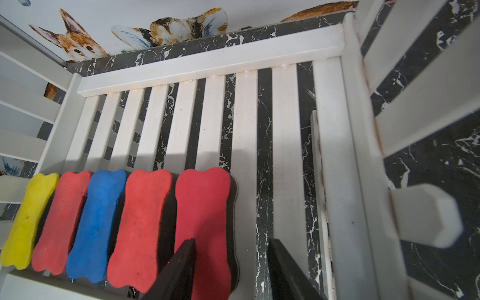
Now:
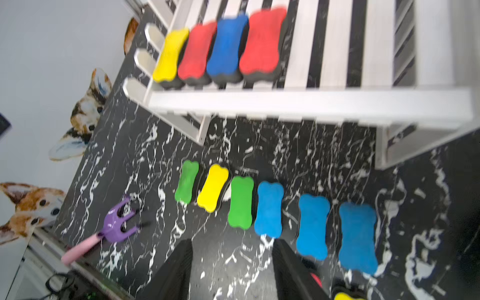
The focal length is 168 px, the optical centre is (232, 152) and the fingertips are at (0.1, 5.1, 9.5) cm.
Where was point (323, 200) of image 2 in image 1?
out of view
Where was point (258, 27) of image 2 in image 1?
[137, 202]
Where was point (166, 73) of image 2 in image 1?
[17, 257]
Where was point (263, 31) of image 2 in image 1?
[142, 214]
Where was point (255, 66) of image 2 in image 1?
[127, 282]
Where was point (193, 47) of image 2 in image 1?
[57, 214]
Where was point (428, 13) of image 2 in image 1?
[338, 200]
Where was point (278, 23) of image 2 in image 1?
[160, 204]
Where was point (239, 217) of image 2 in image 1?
out of view
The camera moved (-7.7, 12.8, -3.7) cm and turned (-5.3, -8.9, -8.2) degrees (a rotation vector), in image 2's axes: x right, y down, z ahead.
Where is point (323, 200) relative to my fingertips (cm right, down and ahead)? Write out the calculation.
Same point in image 1: out of view, so can't triangulate
Depth ≈ 22.2 cm
Right of the camera ≈ 12.1 cm
Down from the camera ≈ 6.0 cm
Offset = (right, down, depth) - fingertips = (12.1, 6.0, 22.2) - (0.1, 5.1, 9.5) = (12.0, 0.9, 12.7) cm
Between the fingers? no
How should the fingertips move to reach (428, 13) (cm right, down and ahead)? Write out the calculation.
Same point in image 1: (338, 200)
Lens distortion: small
Without the rotation = (338, 200) rotated by (5.3, 8.9, 8.2) degrees = (367, 206)
Parallax in y = 206 - 13 = 193 px
Pixels from centre = 206 - 152 = 54 px
Depth = (focal length · move down - pixels from centre · move ahead) / parallax = (168 · 12.8 - 54 · (-3.7)) / 193 = (2150.4 - (-199.8)) / 193 = 2350.2 / 193 = 12.2 cm
Right of the camera ≈ 14.2 cm
Down from the camera ≈ -9.4 cm
Offset = (right, down, depth) - fingertips = (14.2, -9.4, 12.2) - (0.1, 5.1, 9.5) = (14.1, -14.5, 2.7) cm
Between the fingers? no
